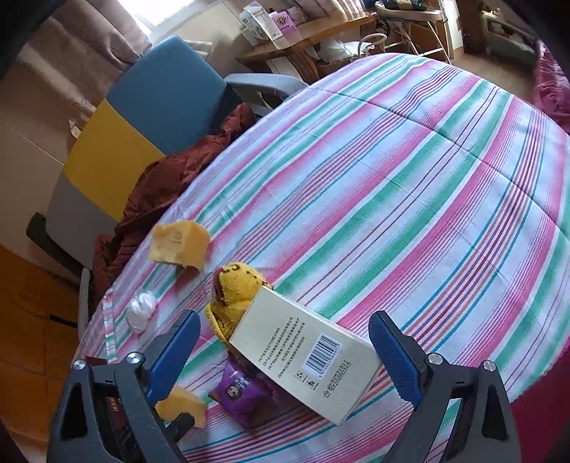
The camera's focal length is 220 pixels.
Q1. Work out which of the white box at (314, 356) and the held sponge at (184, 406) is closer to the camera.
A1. The white box.

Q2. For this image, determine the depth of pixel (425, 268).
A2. 14.7 cm.

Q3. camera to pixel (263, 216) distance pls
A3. 25.1 cm.

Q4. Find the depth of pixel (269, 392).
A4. 14.9 cm.

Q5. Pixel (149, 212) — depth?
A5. 42.6 cm.

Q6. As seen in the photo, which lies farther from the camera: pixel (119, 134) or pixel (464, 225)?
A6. Pixel (119, 134).

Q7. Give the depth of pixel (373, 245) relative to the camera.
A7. 17.7 cm.

